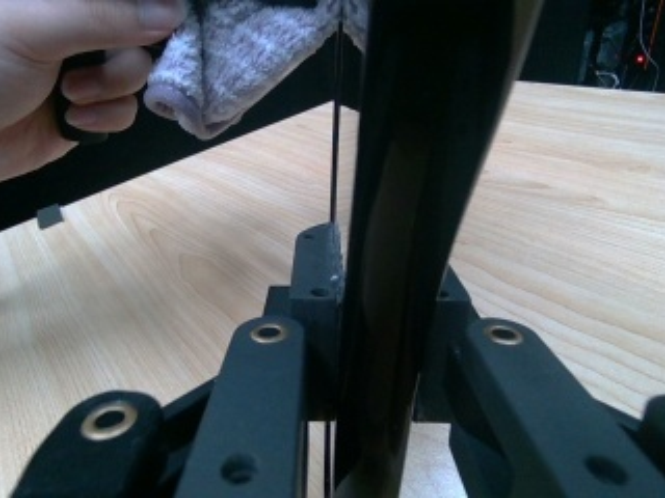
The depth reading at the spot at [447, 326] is 8.3 cm.
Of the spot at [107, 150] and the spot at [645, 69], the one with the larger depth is the spot at [645, 69].
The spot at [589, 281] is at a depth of 23.8 cm.
